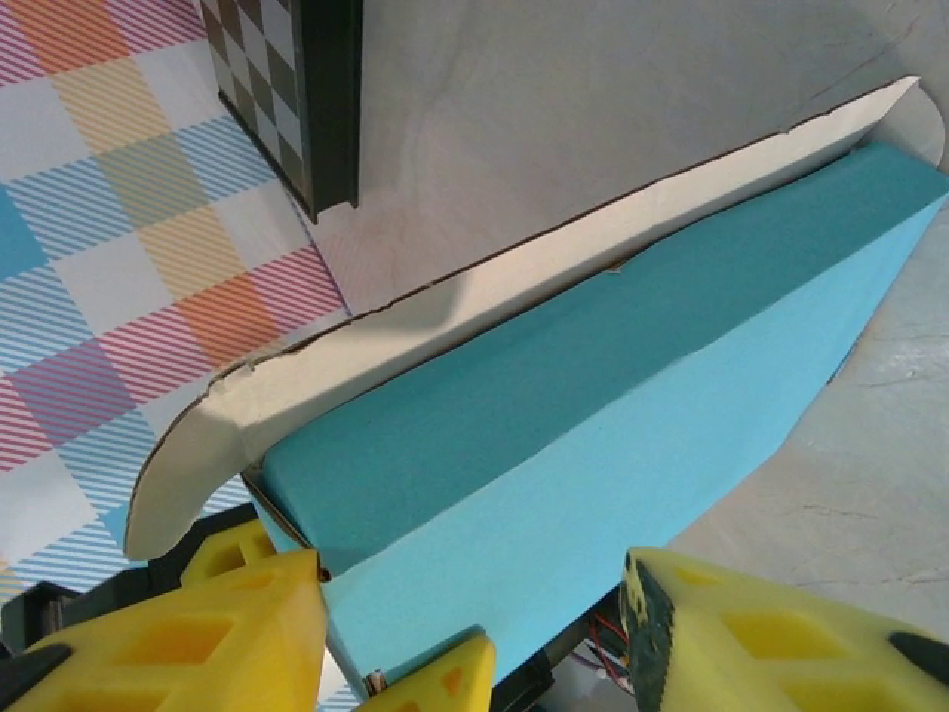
> Before approaching the black-and-grey checkerboard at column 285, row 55, how far must I move horizontally and vertically to be lined up (millimeters)? Use a full sentence.
In the plane at right angles to the fingers, the tool must move to align with the black-and-grey checkerboard by 126 mm left and 83 mm up.
> Self-check: in my camera frame, up or down to aim at the paper box at column 472, row 445? Use a full sentence.
In the camera picture, the vertical way to aim at the paper box at column 472, row 445 is up.
> How far must you still advance to be level with the paper box at column 472, row 445 (millimeters)? Use a full sentence.
The approach depth from the fingertips to the paper box at column 472, row 445 is about 17 mm.
